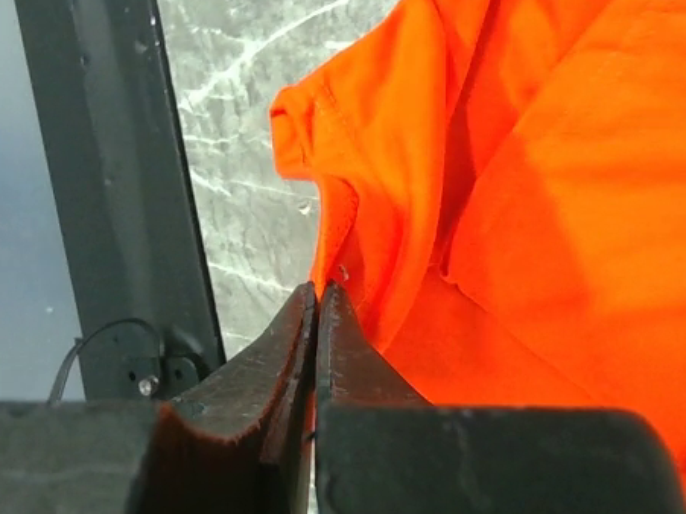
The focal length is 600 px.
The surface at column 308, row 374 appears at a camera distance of 10 cm.
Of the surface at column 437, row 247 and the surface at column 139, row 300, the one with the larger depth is the surface at column 139, row 300.
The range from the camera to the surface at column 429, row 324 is 28 cm.
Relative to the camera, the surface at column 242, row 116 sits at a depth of 32 cm.
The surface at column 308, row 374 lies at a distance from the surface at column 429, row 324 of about 18 cm.
